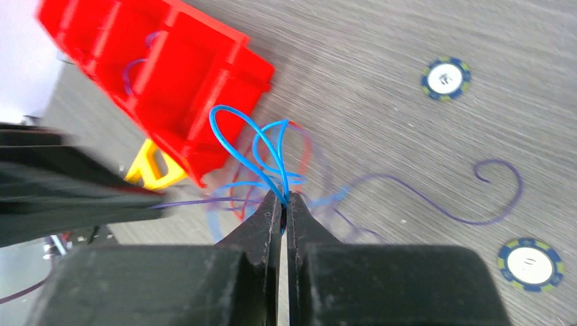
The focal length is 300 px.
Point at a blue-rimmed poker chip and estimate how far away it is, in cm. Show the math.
Pixel: (531, 266)
Edges: (523, 288), (539, 240)
Size in the image = √((539 − 523)² + (288 − 240)²) = 51 px
True size ≈ 4.0 cm
Distance from the camera = focal length × true size ÷ size in the image = 300 × 4.0 ÷ 51 = 23.5 cm
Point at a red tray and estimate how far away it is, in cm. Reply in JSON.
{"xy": [169, 61], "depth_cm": 35.9}
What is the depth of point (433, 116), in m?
0.271
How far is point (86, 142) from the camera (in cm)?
55.3
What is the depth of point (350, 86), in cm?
31.2
